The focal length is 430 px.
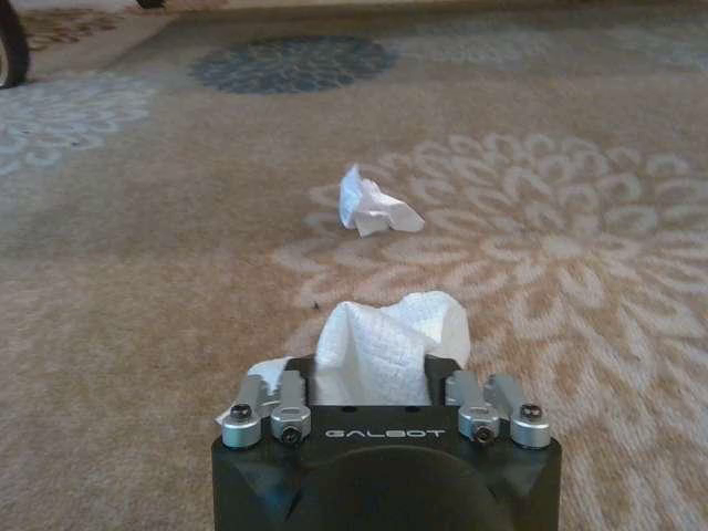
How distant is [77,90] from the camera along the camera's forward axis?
71.0 cm

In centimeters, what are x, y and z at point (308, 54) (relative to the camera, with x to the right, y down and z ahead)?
(-7.6, -40.3, 81.5)

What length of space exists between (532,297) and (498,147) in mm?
243

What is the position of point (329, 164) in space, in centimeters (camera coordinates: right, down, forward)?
(-2.1, -11.3, 47.5)

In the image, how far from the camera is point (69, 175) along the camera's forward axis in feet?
1.584

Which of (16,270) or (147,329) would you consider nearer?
(147,329)

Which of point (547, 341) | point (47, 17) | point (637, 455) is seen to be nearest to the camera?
point (637, 455)

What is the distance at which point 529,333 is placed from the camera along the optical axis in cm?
28.5

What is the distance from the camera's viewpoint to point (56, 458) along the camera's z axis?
0.232 metres

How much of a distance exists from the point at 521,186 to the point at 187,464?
1.220 feet

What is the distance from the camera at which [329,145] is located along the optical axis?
0.512 meters

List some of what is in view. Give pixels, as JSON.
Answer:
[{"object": "crumpled white paper", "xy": [388, 350]}]

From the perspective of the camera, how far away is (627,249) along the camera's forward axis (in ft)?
1.135

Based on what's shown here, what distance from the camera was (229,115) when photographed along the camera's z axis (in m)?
0.596

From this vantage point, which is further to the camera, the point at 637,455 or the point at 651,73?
the point at 651,73

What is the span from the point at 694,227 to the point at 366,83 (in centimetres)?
48.0

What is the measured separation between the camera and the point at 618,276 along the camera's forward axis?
1.058ft

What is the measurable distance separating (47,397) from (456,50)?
0.811m
